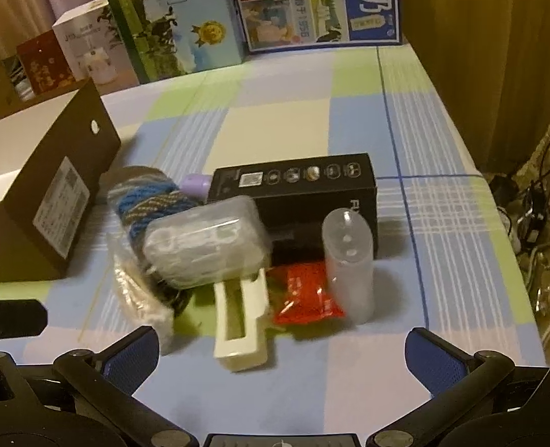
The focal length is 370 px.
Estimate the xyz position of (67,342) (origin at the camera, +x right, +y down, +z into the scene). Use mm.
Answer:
(-196, 110, 307)

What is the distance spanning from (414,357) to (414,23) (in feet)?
2.437

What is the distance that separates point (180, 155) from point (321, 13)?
0.357 m

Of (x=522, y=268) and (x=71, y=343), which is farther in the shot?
(x=522, y=268)

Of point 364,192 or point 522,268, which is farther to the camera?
point 522,268

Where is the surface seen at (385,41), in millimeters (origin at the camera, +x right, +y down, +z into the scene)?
(193, -324, 598)

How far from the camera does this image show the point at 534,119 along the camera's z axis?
779 millimetres

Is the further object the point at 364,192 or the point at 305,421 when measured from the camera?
the point at 364,192

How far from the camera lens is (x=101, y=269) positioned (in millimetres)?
366

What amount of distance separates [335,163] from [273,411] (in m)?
0.188

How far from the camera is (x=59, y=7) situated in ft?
4.330

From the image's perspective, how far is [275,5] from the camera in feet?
1.917

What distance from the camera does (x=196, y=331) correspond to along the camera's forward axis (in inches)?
11.68

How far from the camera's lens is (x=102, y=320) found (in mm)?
319

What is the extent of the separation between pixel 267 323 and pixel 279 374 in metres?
0.039

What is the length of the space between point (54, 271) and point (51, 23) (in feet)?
5.264

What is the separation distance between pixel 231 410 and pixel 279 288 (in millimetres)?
99

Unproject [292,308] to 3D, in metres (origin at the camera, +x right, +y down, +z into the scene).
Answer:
(0.012, 0.060, 0.265)

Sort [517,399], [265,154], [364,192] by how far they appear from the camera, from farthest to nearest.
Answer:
[265,154], [364,192], [517,399]

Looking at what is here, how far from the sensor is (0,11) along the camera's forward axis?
132.3 centimetres

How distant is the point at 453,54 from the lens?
0.695m

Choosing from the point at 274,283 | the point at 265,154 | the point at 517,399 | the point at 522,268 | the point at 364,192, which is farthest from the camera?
the point at 522,268

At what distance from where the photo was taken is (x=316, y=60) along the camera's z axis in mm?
603
